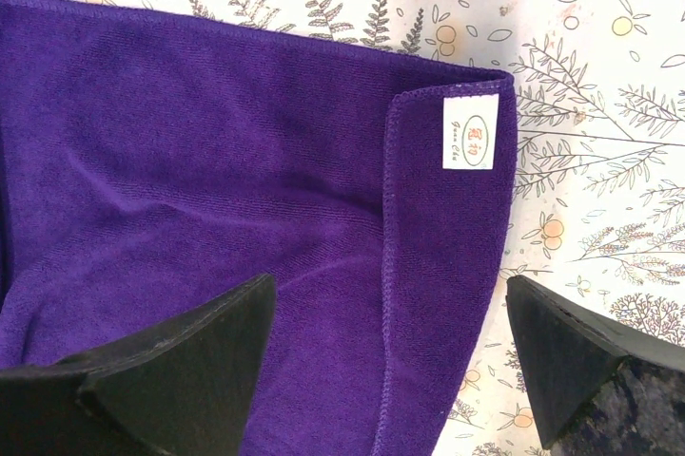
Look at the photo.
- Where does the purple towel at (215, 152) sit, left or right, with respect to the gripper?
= left
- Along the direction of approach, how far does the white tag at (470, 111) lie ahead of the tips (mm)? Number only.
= 74
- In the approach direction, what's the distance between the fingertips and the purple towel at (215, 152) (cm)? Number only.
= 8.6
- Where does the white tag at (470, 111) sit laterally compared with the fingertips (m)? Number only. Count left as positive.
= -0.035
